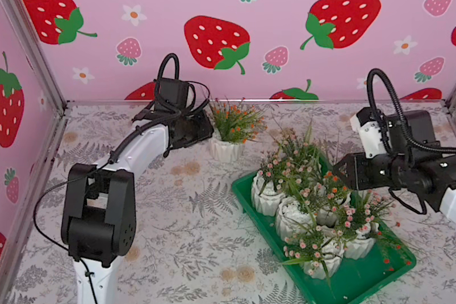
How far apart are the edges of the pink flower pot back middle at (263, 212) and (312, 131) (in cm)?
22.3
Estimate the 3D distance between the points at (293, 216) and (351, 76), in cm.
49.2
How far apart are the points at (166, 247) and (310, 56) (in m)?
0.635
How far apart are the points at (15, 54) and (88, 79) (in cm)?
21.0
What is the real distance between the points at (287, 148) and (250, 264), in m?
0.274
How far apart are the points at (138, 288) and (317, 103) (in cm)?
72.1
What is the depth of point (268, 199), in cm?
94.2
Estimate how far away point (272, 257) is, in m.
0.930
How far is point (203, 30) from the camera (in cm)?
108.8
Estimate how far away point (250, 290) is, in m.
0.887
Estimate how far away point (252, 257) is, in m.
0.935
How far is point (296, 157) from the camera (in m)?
0.938
